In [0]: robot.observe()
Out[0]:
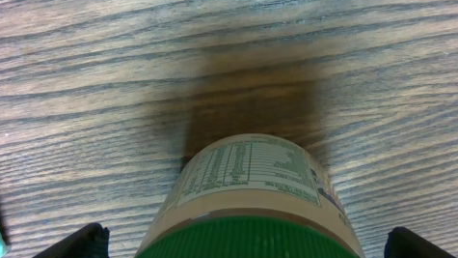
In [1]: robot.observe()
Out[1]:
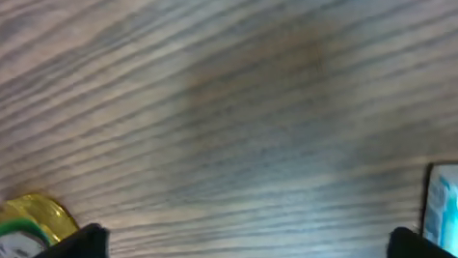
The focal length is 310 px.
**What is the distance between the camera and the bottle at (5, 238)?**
I'd say 16.6 cm.

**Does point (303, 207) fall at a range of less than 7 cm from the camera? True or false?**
false

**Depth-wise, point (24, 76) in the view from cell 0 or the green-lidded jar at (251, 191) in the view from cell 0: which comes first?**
Closer: the green-lidded jar at (251, 191) in the view from cell 0

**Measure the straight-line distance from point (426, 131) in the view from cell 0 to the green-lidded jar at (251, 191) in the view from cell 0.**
They're about 8.6 cm apart.

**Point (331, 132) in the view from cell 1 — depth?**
It's roughly 15.4 cm from the lens.

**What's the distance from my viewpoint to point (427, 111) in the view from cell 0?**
I'd estimate 11.7 cm.

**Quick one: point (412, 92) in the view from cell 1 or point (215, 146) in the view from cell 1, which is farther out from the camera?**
That's point (215, 146) in the view from cell 1.

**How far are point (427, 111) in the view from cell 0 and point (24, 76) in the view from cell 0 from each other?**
16.0 cm or so.

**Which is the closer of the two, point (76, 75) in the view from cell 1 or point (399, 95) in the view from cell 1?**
I'd say point (399, 95) in the view from cell 1.

